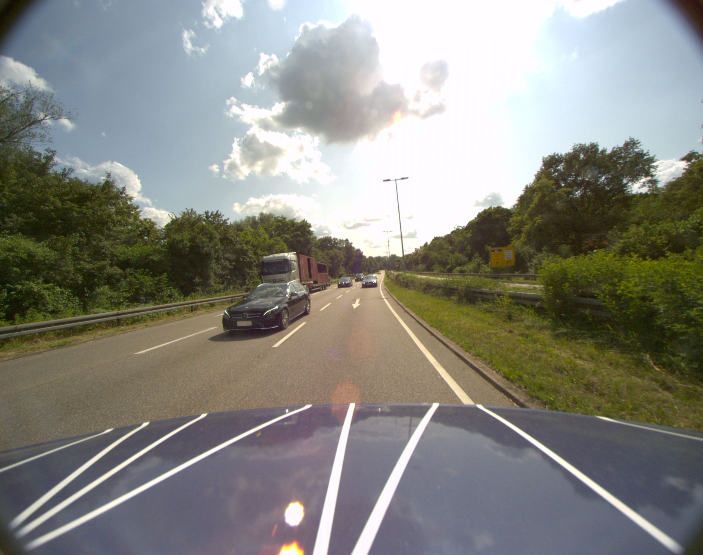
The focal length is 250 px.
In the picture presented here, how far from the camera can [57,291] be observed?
10992 millimetres

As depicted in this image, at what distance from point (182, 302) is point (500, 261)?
99.7 ft

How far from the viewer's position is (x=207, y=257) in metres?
20.0

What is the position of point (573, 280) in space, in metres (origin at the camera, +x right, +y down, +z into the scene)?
(4.06, 0.01, 4.54)

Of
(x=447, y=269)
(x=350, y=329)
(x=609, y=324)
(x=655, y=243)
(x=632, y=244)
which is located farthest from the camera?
(x=447, y=269)

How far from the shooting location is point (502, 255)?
28.2 m

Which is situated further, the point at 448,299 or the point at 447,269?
the point at 447,269

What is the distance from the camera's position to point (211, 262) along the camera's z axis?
66.9ft

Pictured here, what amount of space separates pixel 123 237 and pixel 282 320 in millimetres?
20250

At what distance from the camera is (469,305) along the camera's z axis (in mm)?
8860

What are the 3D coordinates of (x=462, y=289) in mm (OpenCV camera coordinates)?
(4205, 347, 9468)

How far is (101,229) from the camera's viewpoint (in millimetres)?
14812

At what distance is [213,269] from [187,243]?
344cm

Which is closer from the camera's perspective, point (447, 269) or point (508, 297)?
point (508, 297)

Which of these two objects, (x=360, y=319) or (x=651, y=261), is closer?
(x=360, y=319)

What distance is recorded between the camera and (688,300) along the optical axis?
2937mm

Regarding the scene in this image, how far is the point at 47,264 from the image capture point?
10554 millimetres

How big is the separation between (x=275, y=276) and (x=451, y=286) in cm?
1353

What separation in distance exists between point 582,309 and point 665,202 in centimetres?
5261

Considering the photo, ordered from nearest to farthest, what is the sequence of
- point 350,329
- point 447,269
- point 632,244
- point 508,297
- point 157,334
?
point 508,297 → point 350,329 → point 157,334 → point 632,244 → point 447,269

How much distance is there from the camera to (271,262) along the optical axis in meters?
19.7

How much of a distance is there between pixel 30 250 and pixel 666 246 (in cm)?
3299

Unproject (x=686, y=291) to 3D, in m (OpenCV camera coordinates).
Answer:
(4.09, 0.14, 3.02)
